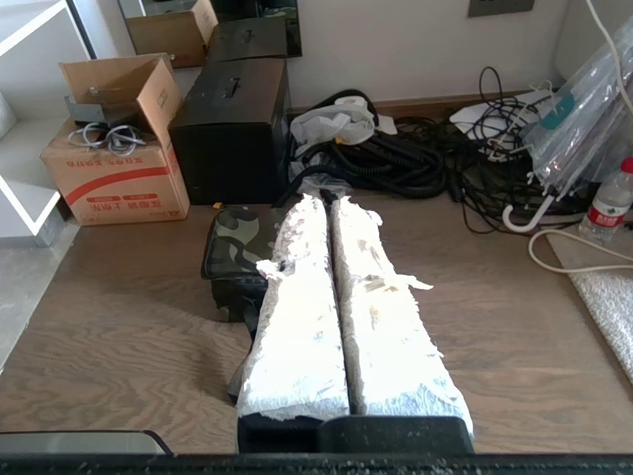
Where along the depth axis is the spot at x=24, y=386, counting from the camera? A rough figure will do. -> Somewhere near 80 cm.
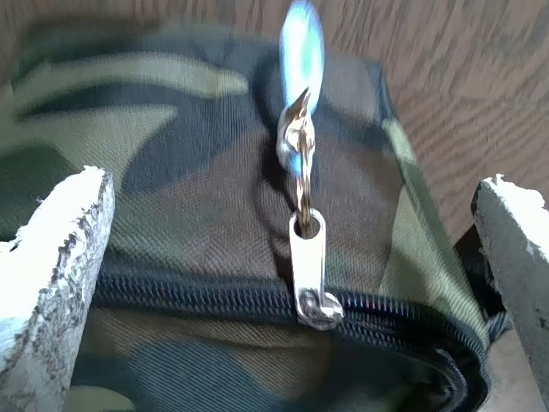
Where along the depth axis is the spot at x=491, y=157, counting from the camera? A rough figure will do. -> Somewhere near 30 cm.
